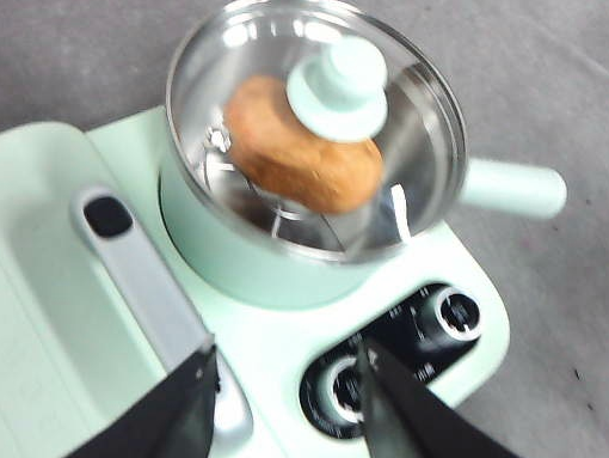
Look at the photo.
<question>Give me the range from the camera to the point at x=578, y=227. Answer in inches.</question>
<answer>That's 19.2 inches.</answer>
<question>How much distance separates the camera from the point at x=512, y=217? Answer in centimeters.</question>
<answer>About 47.3 centimeters from the camera.</answer>
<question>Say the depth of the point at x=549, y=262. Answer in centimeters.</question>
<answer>Somewhere near 46.3 centimeters.</answer>
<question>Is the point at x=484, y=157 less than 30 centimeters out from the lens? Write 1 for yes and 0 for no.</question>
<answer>0</answer>
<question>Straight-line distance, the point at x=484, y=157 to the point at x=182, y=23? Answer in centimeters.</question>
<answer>They're about 28.9 centimeters apart.</answer>
